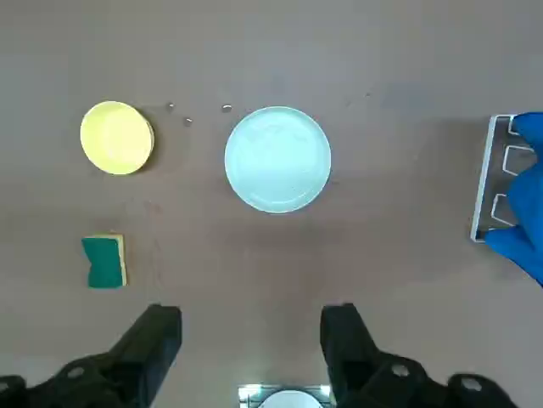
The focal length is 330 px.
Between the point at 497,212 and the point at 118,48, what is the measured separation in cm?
72.7

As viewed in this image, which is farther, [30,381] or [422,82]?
[30,381]

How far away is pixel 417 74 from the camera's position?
0.54 metres

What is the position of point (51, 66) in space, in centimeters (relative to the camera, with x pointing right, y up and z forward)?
(-38.0, 24.0, 55.5)

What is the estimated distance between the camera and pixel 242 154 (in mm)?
582

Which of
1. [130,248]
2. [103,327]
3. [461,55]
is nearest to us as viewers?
[461,55]

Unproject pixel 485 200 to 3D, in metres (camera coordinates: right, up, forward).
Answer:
(0.387, 0.014, 0.595)

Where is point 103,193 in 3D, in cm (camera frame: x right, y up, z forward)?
(-31.8, 2.6, 61.0)

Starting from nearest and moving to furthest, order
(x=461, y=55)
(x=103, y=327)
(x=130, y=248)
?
(x=461, y=55) < (x=130, y=248) < (x=103, y=327)

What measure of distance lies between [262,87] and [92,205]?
384mm

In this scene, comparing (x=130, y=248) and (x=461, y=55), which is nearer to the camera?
(x=461, y=55)

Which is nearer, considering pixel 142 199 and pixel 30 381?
pixel 142 199

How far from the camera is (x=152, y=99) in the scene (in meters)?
0.56

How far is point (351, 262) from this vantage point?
2.079 feet

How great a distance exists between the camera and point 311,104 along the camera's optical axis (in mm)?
560

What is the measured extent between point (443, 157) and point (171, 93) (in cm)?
48.8

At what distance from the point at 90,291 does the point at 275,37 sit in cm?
60.2

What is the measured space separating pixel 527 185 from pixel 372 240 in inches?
10.00

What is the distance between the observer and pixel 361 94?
0.55 meters

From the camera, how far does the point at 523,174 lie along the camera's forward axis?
1.635 ft

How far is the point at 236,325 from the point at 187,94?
1.499ft

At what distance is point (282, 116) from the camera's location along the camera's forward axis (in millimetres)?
561

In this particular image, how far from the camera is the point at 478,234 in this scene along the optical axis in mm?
609
